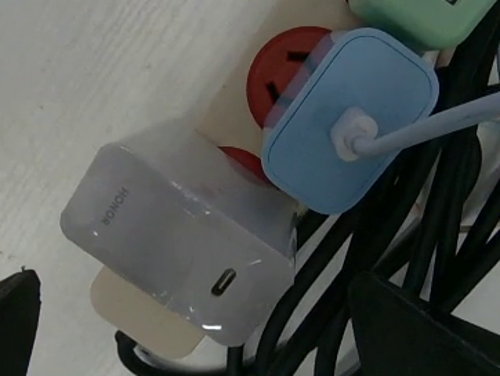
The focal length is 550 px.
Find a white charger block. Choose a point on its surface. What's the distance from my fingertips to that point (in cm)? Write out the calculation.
Where the fingertips would meet: pixel (193, 287), depth ≈ 14.9 cm
White charger block: pixel (170, 213), depth ≈ 12.8 cm
Forward = object depth - fingertip depth = 12.8 - 14.9 = -2.1 cm
Right of the fingertips ≈ -0.5 cm
Down from the fingertips ≈ -2.0 cm
Distance = √(forward² + right² + down²) = √((-2.1)² + (-0.5)² + (-2.0)²) = 2.9 cm
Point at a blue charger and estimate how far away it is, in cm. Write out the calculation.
Pixel: (361, 68)
Edges: (284, 191), (401, 44)
Apparent span = √((401 - 284)² + (191 - 44)²) = 188 px
Physical span ≈ 4.2 cm
Distance = focal length · physical span / apparent span = 550 · 4.2 / 188 = 12.3 cm
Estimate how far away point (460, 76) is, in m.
0.159
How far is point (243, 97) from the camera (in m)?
0.177
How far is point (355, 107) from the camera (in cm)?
12.5
